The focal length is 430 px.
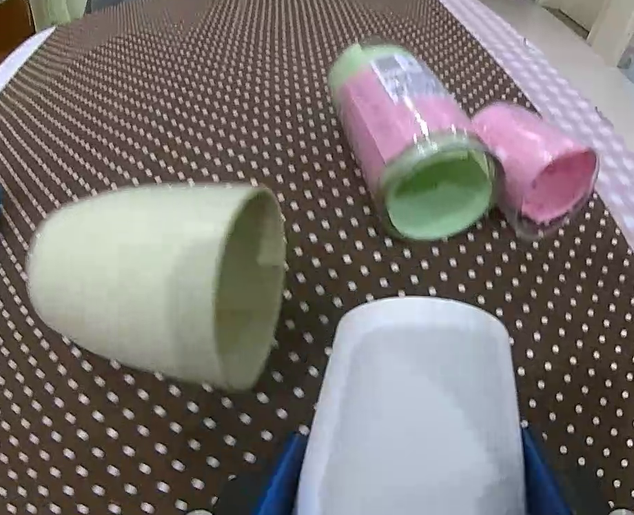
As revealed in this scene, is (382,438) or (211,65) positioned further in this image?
(211,65)

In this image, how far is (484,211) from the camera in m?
0.221

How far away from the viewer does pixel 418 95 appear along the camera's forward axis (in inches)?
8.10

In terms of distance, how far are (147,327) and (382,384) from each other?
88mm

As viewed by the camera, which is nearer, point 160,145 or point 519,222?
point 519,222

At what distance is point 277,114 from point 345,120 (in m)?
0.069

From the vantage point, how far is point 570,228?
234 mm

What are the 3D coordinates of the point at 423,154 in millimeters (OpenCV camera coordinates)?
(47, -49, 188)

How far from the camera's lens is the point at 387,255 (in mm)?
218

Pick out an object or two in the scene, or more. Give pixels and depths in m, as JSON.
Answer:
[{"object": "white cup", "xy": [412, 489], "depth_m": 0.080}, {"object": "polka-dot tablecloth", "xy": [129, 489], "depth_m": 0.147}, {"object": "pink cup", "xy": [536, 165], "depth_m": 0.196}, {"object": "pale green cup", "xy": [157, 289], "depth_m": 0.138}]

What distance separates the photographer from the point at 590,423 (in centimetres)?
15.6

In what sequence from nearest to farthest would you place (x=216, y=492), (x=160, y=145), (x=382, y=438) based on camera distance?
(x=382, y=438) → (x=216, y=492) → (x=160, y=145)

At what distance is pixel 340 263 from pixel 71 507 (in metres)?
0.175

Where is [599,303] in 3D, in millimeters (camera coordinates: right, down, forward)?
(156, 21, 198)

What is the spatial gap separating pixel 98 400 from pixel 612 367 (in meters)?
0.255

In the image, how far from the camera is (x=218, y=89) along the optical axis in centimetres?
33.1

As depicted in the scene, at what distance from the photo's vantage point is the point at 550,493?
70mm

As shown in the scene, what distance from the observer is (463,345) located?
0.334 feet
